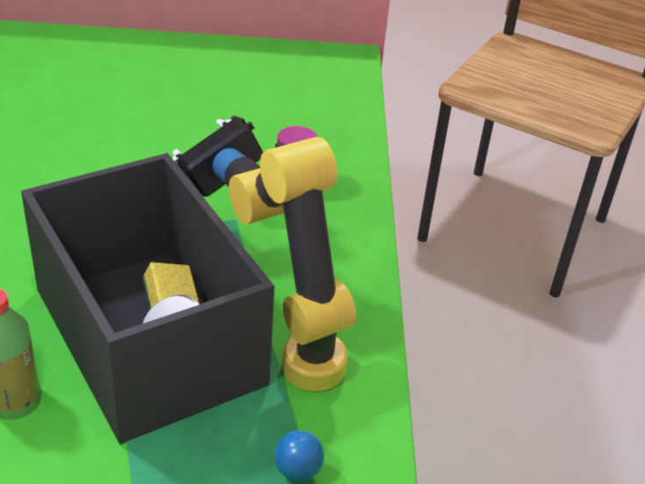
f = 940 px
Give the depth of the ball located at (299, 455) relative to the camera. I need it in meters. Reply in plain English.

Relative to the camera, the ball located at (299, 455) sits at a depth of 1.04 meters.

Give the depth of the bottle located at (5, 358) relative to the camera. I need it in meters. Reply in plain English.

Relative to the camera, the bottle located at (5, 358) sits at a depth of 1.05 meters.

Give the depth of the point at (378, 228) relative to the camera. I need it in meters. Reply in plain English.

Relative to the camera, the point at (378, 228) sits at a depth of 1.45 meters.

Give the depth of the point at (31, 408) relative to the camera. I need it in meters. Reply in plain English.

Relative to the camera, the point at (31, 408) sits at a depth of 1.13 meters.

